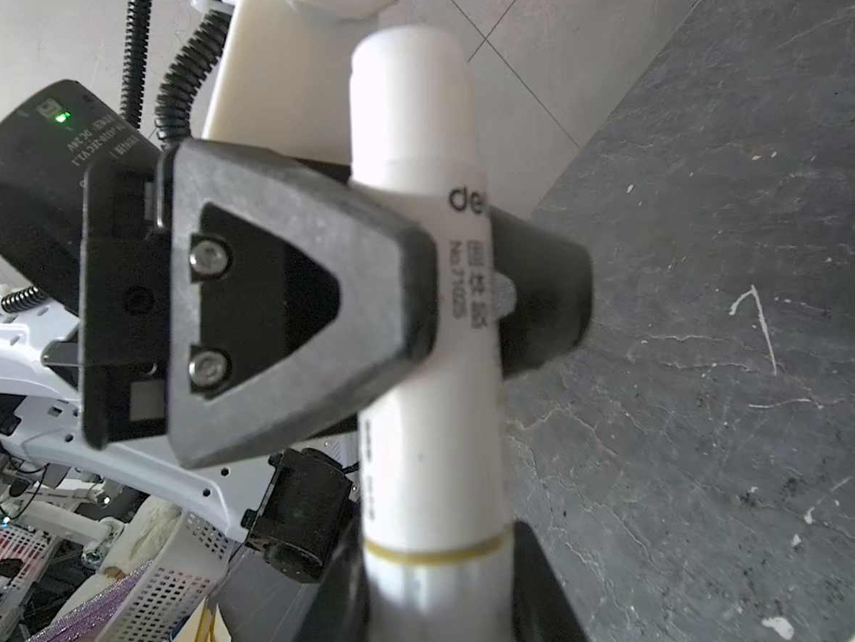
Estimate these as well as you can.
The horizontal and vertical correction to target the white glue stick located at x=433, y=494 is 1 mm left and 29 mm up.
